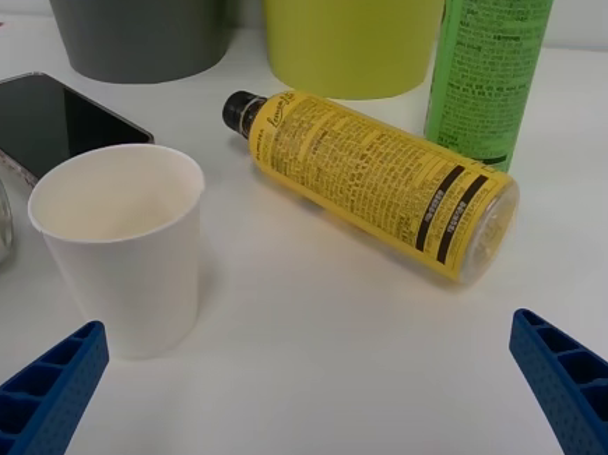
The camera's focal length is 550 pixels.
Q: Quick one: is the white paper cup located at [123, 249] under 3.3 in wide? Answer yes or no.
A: yes
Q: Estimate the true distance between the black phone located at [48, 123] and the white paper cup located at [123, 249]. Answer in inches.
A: about 8.2 in
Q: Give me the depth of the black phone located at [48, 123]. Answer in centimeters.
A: about 37.7 cm
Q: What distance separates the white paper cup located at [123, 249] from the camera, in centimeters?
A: about 21.0 cm
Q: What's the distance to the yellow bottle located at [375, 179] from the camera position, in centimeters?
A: about 29.6 cm
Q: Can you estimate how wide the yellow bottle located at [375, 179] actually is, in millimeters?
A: about 62 mm
